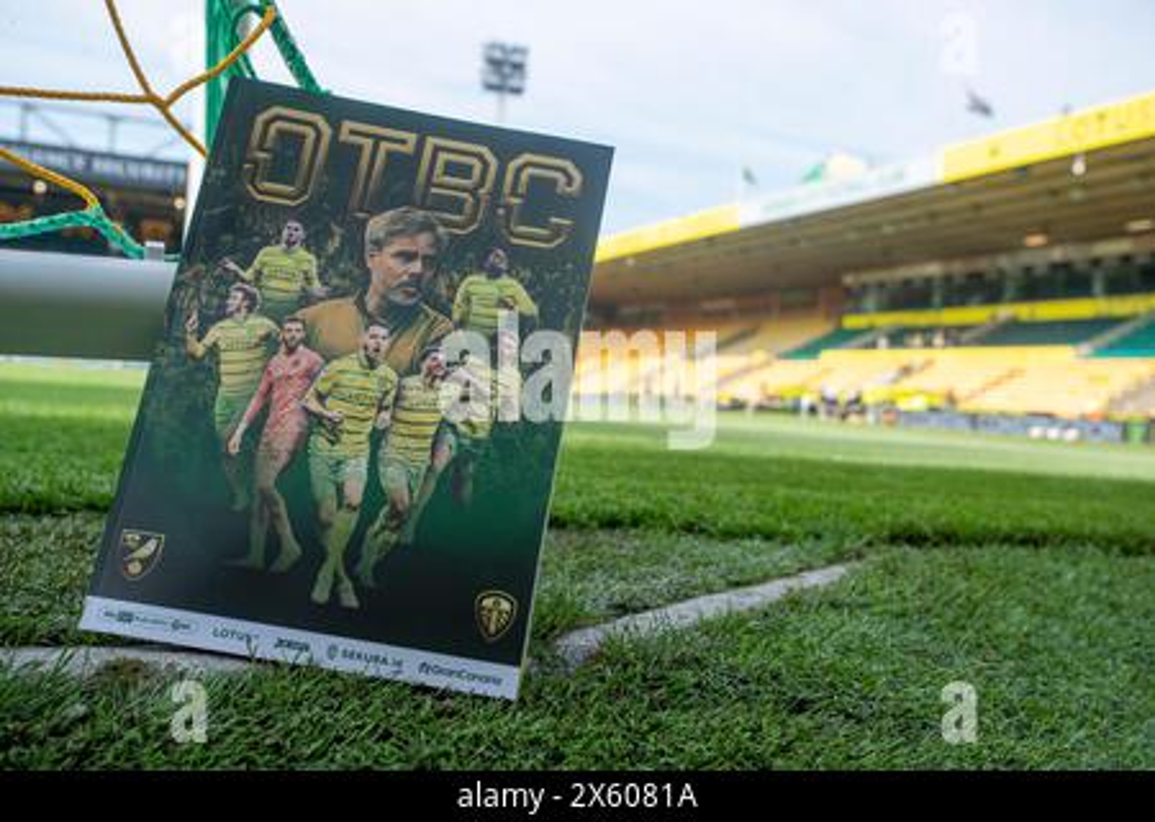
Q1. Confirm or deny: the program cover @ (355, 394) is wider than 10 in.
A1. No

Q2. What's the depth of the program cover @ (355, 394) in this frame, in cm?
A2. 65.0

